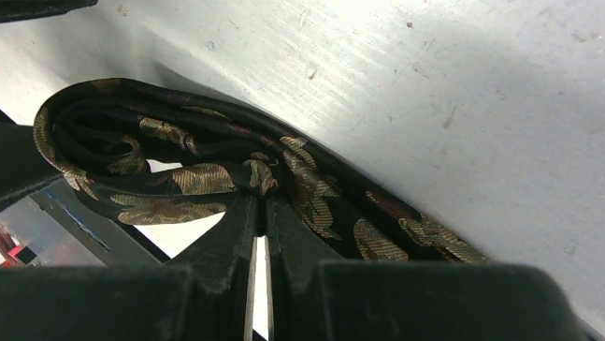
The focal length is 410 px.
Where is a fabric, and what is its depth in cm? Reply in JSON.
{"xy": [116, 123], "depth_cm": 14.7}
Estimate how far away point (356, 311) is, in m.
0.033
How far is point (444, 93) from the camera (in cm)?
9.7
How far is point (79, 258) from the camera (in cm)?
49.8
